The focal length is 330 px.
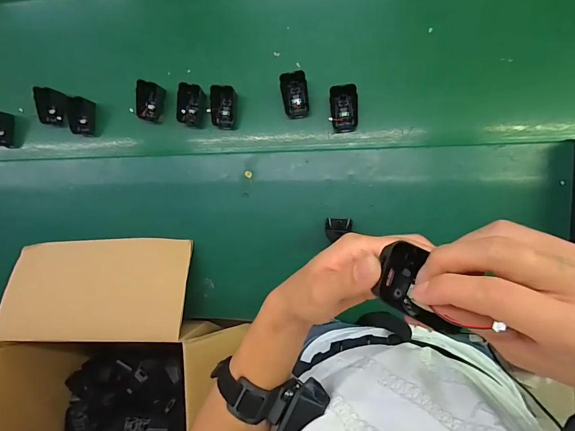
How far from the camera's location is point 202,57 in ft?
2.066

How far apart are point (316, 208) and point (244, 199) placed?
129 mm

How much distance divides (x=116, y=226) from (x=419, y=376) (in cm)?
60.5

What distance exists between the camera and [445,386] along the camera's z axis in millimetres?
315

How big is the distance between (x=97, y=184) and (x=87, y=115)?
0.438 ft

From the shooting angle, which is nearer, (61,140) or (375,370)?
(375,370)

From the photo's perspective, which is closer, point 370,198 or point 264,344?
point 264,344

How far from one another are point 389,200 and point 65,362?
2.422 feet

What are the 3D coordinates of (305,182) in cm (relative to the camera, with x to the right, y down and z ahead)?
(3.2, -5.8, 57.5)

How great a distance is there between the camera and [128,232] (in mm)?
692

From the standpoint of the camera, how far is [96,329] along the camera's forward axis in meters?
0.639

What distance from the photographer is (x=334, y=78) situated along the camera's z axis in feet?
2.009

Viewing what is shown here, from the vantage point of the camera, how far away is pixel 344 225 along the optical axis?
0.565 metres

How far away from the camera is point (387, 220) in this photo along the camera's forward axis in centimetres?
56.5

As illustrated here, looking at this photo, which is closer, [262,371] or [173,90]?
[262,371]

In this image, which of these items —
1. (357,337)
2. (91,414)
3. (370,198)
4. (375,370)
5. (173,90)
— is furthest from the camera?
(91,414)

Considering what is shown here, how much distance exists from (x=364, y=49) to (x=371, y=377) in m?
0.533

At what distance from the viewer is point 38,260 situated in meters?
0.611

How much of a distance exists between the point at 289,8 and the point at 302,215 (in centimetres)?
37.5

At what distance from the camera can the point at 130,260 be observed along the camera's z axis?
66.5 centimetres

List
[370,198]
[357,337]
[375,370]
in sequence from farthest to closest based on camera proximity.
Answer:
1. [370,198]
2. [357,337]
3. [375,370]

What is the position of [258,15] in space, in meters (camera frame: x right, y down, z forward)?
(-0.053, -0.367, 0.611)

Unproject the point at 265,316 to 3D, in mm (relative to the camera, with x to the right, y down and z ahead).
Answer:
(-19, 90, 297)
